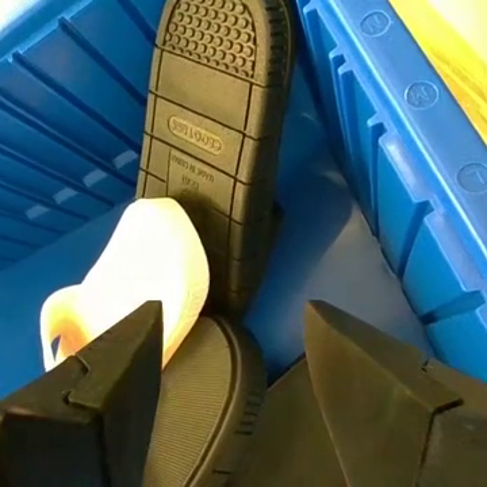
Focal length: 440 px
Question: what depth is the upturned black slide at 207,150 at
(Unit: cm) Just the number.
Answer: 23.2

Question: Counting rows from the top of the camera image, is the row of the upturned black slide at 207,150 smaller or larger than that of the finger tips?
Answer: Smaller

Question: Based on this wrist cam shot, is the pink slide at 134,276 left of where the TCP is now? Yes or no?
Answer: Yes

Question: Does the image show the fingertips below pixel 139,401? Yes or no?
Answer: No

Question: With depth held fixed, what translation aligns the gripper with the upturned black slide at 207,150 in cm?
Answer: left: 0.8, up: 2.4

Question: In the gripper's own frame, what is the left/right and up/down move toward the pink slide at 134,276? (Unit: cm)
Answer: left: 5.4, down: 5.5

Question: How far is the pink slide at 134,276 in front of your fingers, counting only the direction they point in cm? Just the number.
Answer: 15.4

